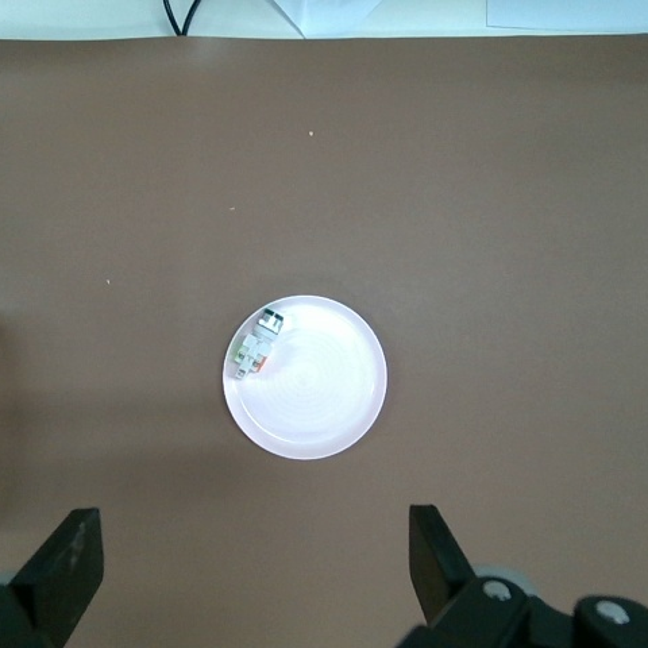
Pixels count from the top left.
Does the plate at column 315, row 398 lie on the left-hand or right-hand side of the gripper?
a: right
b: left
a: right
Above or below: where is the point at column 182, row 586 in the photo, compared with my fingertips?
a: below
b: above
a: below
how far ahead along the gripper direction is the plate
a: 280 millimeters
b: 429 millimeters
b: 429 millimeters
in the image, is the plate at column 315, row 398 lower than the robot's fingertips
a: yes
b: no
b: no
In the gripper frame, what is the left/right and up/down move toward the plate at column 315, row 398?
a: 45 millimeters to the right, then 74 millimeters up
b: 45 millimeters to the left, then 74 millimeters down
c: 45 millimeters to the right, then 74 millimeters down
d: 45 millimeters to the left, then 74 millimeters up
c: 45 millimeters to the right, then 74 millimeters down
